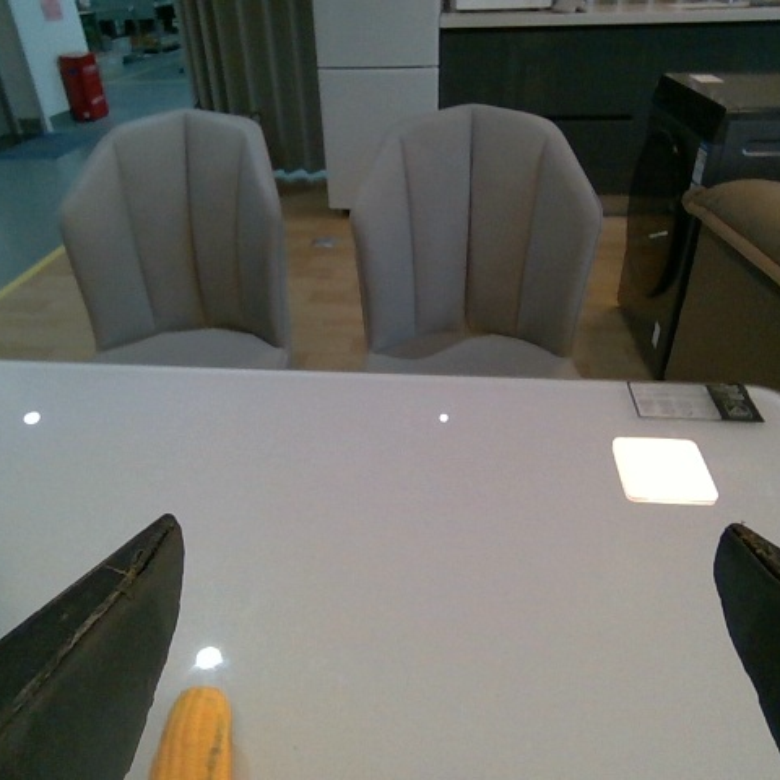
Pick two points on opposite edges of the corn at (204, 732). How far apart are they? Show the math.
Real size ≈ 4.0 cm
Endpoints: (163, 732), (231, 732)
Size in pixels = 231 − 163 = 68 px
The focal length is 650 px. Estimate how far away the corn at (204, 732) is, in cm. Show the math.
Depth = focal length × real size ÷ size in pixels = 650 × 4.0 ÷ 68 = 38.2 cm
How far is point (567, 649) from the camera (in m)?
0.484
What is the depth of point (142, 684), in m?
0.086
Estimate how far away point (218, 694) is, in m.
0.413
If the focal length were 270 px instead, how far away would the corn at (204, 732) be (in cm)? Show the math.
Depth = focal length × real size ÷ size in pixels = 270 × 4.0 ÷ 68 = 15.9 cm
